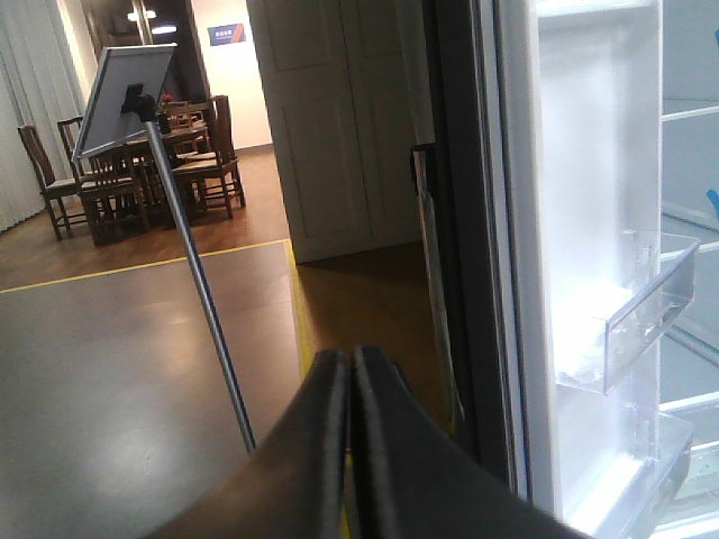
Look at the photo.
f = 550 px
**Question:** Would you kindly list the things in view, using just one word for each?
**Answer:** Fridge, stand, chairs, table, curtain, door, floor, poster

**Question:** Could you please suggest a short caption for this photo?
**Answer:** Open fridge beside a dining area

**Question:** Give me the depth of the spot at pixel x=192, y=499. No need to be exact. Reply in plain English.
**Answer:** 61 inches from the camera.

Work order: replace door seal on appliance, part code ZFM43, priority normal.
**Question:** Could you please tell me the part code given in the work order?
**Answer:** ZFM43

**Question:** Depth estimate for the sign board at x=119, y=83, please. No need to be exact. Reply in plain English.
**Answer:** Looks like 40 inches.

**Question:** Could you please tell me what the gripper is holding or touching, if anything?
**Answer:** Nothing that can be seen

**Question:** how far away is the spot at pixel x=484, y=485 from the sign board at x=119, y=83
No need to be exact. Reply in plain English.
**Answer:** My estimate is 42 inches.

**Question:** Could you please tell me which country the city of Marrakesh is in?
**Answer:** Morocco

